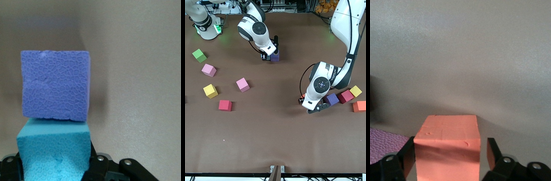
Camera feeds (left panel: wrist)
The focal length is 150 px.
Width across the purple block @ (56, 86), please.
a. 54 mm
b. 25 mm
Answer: a. 54 mm
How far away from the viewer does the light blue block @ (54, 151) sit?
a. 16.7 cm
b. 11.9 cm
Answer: b. 11.9 cm
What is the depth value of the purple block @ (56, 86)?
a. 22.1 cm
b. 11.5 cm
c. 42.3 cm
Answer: b. 11.5 cm
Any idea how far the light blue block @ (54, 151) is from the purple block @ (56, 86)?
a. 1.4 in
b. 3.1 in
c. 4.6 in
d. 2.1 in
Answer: d. 2.1 in
